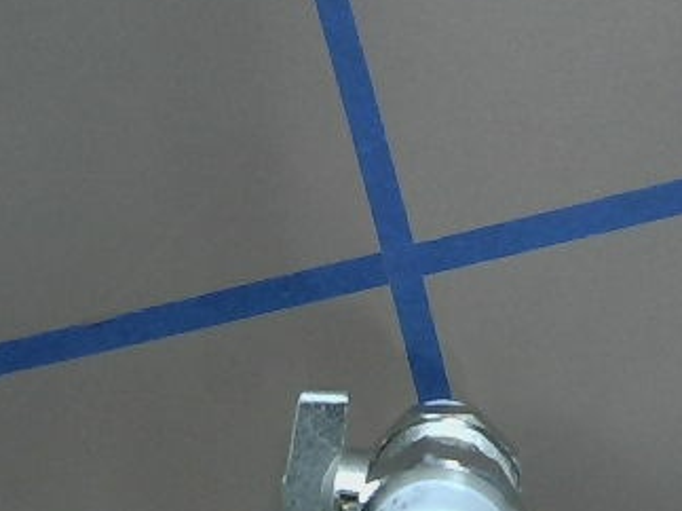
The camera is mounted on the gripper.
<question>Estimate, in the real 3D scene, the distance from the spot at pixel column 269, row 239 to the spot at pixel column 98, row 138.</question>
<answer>approximately 0.062 metres</answer>
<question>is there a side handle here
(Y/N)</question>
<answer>Y</answer>
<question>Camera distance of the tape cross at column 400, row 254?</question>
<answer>approximately 0.293 metres</answer>
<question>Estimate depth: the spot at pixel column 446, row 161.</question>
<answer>approximately 0.288 metres</answer>
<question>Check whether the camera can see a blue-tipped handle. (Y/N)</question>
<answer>N</answer>
